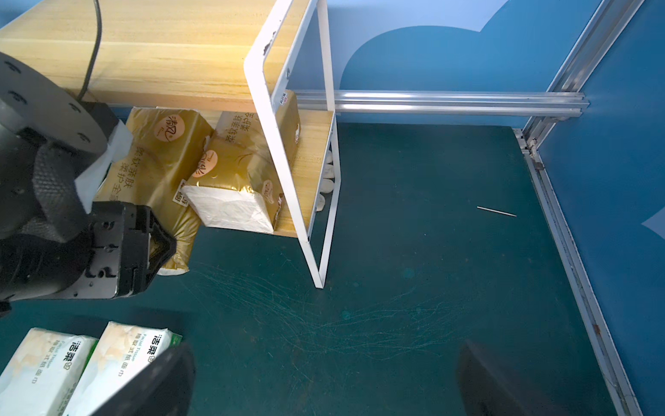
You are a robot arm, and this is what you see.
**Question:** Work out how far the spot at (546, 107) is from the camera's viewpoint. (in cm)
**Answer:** Roughly 55.1 cm.

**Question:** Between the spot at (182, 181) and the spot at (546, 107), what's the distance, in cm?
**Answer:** Roughly 62.8 cm.

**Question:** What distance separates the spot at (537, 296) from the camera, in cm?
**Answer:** Roughly 45.1 cm.

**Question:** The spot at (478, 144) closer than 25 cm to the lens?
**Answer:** No.

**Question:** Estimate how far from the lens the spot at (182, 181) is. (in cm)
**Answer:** Roughly 29.2 cm.

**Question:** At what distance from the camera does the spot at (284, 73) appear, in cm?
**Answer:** Roughly 20.8 cm.

